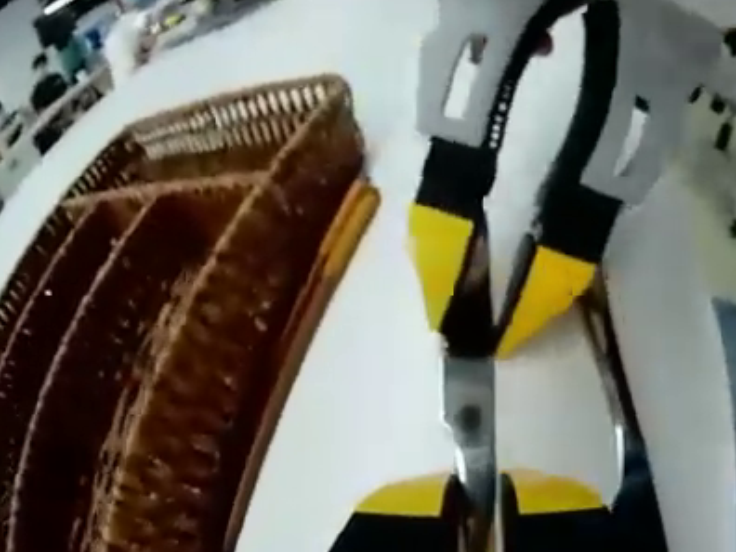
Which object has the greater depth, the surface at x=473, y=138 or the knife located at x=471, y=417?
The more distant is the knife located at x=471, y=417.
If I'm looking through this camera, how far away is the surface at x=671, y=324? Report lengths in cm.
Close to 12.7 centimeters.
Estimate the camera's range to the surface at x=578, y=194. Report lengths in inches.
Its depth is about 4.0 inches.
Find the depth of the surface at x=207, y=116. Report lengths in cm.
Approximately 26.8 centimeters.
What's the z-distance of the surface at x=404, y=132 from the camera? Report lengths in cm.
It's about 25.3 centimeters away.
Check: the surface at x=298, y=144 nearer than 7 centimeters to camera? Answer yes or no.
no
